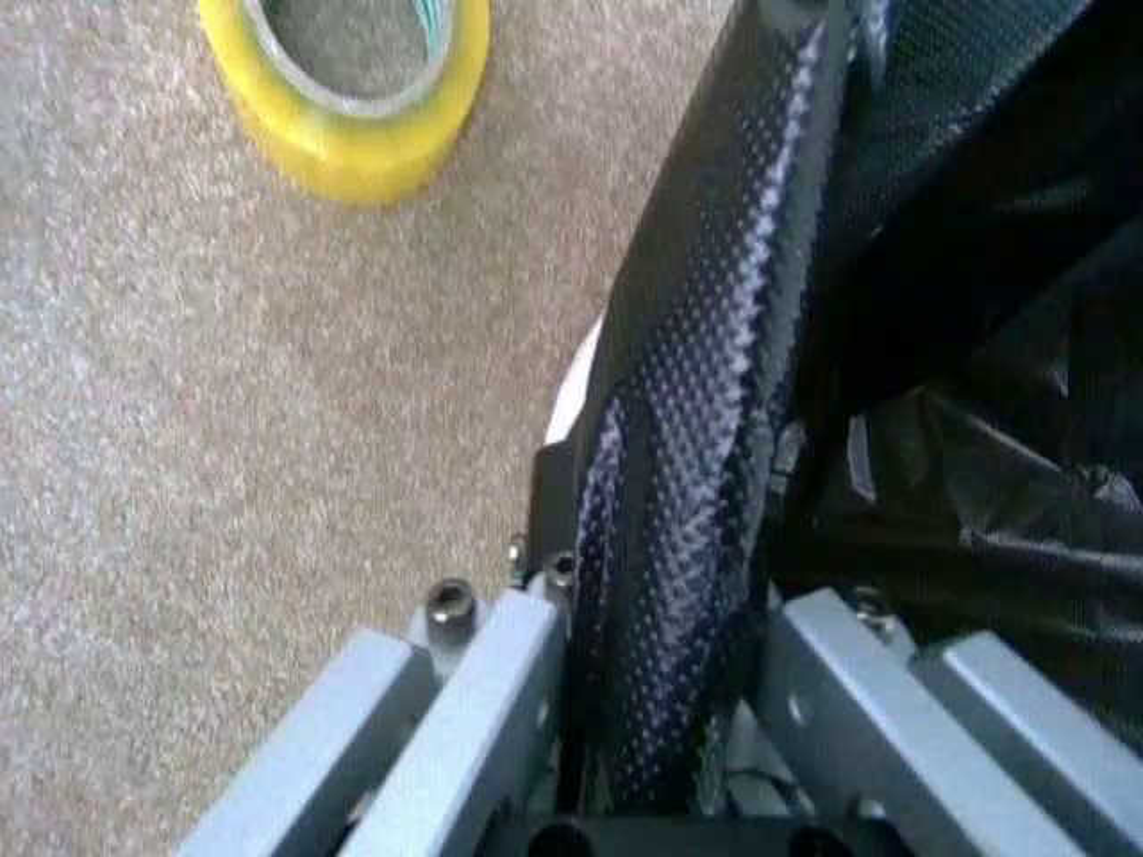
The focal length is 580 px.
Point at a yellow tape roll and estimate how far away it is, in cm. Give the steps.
Position in the image: (350, 150)
Edge pixels: (236, 101), (474, 101)
Size in the image = 474 - 236 = 238 px
Actual size ≈ 10.1 cm
Depth = focal length · actual size / size in the image = 580 · 10.1 / 238 = 24.6 cm
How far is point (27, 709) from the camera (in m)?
0.225
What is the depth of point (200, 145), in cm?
25.8
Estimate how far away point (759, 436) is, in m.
0.078
